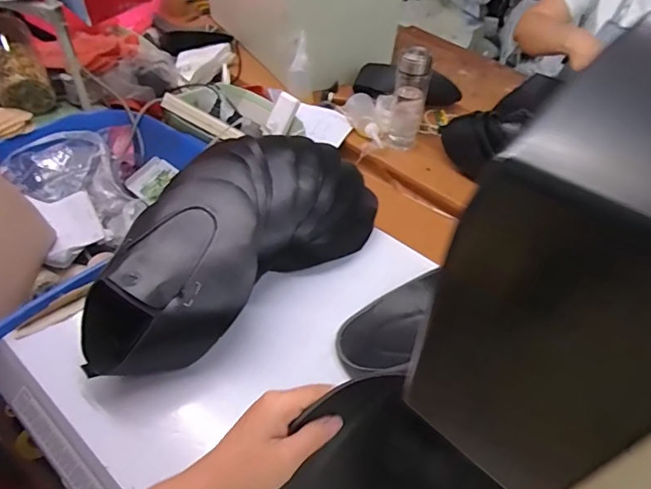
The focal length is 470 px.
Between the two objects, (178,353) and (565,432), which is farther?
(178,353)

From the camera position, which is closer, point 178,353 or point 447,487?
point 447,487

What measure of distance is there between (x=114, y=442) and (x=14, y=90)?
805mm

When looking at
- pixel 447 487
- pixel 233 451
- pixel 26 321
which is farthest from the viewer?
pixel 26 321

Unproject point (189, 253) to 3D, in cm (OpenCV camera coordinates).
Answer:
(-15.3, 1.2, 52.5)

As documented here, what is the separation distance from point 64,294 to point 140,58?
779 millimetres

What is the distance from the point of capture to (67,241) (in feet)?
2.708

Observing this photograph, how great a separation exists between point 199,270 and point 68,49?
69.9 cm

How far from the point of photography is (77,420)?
0.489m

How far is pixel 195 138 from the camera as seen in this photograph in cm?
99.5

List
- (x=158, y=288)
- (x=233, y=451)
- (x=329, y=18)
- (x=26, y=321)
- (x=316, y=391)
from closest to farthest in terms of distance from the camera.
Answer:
(x=233, y=451) → (x=316, y=391) → (x=158, y=288) → (x=26, y=321) → (x=329, y=18)

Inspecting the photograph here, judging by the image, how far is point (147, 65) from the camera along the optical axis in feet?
3.826

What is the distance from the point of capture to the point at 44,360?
0.538 meters

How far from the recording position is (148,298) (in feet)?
1.590

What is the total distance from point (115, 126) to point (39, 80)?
0.528ft

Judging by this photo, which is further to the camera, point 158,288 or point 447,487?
point 158,288

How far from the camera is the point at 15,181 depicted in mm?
905

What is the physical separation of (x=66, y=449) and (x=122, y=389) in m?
0.079

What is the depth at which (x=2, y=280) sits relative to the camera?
703mm

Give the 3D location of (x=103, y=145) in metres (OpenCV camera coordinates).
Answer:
(-0.453, -0.198, 0.972)

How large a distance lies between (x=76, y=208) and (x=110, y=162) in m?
0.115

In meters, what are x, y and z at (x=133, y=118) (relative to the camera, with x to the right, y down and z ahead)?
(-0.413, -0.266, 1.030)

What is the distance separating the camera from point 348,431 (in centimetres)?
35.8
